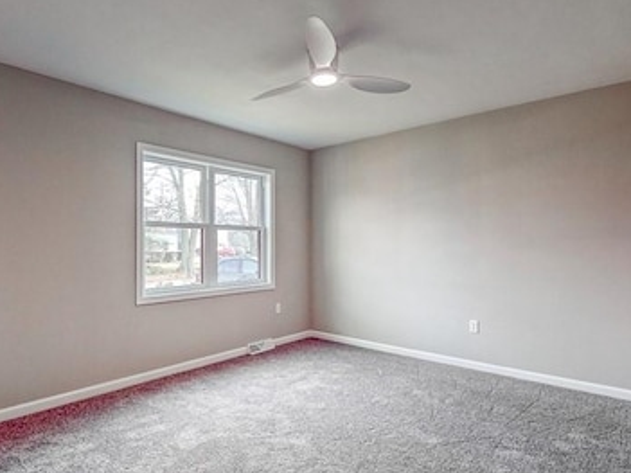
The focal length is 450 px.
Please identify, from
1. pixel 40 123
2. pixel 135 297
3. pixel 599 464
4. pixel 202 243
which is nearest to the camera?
pixel 599 464

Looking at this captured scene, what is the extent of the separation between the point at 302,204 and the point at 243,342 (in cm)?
187

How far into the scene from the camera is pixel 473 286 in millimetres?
4483

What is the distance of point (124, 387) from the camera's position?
143 inches

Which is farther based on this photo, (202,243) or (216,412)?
(202,243)

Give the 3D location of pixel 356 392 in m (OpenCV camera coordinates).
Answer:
(0.31, 1.26, 3.71)

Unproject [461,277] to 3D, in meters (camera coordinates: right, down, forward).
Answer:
(1.39, 0.40, 4.56)

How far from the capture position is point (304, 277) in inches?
224

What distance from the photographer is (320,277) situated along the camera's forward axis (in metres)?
5.70

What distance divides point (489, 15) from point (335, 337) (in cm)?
393

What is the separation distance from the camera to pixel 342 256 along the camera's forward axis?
5488 mm

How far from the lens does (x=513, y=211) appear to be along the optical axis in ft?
14.0

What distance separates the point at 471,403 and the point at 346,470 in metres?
1.45

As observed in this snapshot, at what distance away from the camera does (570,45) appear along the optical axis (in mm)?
3005

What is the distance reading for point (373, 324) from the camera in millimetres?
5214

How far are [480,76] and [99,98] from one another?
2.98m

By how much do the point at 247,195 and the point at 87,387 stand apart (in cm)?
256

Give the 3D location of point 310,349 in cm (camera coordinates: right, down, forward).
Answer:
(-9, 126, 506)

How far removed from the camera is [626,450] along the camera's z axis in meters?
2.82

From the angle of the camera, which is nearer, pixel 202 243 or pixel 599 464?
pixel 599 464

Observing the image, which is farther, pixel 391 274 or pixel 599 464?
pixel 391 274

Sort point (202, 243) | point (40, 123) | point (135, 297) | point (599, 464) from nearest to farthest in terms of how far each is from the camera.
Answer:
point (599, 464), point (40, 123), point (135, 297), point (202, 243)

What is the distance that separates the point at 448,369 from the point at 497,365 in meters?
0.42
